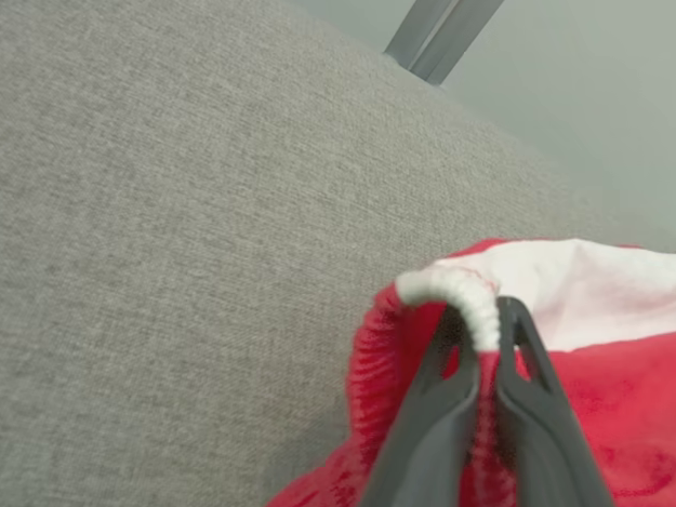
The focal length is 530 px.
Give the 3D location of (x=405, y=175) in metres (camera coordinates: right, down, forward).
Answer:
(0.030, -0.034, 0.230)

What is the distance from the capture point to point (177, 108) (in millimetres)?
191

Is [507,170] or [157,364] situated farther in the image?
[507,170]

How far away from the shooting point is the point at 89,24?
198 millimetres

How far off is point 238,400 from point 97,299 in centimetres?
4.0

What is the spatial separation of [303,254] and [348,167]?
5.5 centimetres

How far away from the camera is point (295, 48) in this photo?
258 millimetres

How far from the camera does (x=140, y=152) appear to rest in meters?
0.17

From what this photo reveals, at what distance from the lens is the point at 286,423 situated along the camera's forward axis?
0.14 meters

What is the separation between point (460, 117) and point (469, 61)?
13.33 inches

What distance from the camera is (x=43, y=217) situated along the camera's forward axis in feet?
0.48

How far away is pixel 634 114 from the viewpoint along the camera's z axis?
24.47 inches

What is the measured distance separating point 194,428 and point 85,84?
112 millimetres

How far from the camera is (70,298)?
13.5cm

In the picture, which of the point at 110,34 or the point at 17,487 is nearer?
the point at 17,487

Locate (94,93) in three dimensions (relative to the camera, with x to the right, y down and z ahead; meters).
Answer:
(-0.070, -0.047, 0.178)

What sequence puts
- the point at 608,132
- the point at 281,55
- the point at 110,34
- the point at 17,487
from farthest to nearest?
the point at 608,132
the point at 281,55
the point at 110,34
the point at 17,487

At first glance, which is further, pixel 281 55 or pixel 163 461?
pixel 281 55

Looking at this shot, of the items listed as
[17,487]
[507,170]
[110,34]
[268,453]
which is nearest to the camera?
[17,487]

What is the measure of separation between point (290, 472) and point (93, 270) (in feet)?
0.22

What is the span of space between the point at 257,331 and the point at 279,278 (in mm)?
20

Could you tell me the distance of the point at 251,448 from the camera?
129 millimetres

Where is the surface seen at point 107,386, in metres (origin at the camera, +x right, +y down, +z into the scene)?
(-0.049, 0.029, 0.126)
